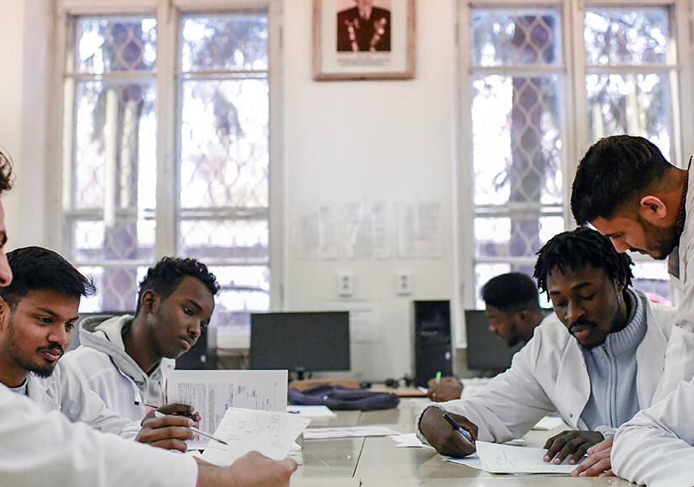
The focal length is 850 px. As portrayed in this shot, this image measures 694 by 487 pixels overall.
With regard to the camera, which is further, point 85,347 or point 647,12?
point 647,12

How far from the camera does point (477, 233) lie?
15.8 ft

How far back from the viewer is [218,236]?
489cm

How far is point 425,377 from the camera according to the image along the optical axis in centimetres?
419

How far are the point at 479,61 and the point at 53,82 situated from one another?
2.47 metres

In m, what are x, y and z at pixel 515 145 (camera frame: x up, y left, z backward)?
(0.57, -0.97, -4.84)

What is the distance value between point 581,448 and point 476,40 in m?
3.47

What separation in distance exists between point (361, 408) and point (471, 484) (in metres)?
1.70

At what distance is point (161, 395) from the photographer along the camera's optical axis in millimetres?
2824

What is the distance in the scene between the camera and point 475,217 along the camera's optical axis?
15.8 ft

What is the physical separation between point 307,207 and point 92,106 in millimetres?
1496

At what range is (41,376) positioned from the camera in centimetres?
205

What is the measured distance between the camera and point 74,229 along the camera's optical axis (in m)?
4.94

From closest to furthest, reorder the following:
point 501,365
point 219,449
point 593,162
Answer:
point 219,449, point 593,162, point 501,365

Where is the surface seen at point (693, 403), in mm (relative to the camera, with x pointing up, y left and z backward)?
(-314, -681, -1655)

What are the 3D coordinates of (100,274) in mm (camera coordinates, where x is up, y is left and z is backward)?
(-176, 1411, -4904)

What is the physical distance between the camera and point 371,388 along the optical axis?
161 inches

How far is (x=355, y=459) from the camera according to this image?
2090 mm

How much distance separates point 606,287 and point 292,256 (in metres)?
2.38

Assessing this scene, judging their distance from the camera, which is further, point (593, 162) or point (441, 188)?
point (441, 188)

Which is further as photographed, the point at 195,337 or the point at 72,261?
the point at 72,261

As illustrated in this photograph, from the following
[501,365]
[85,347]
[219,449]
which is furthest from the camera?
[501,365]

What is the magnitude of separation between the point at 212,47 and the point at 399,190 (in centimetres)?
146
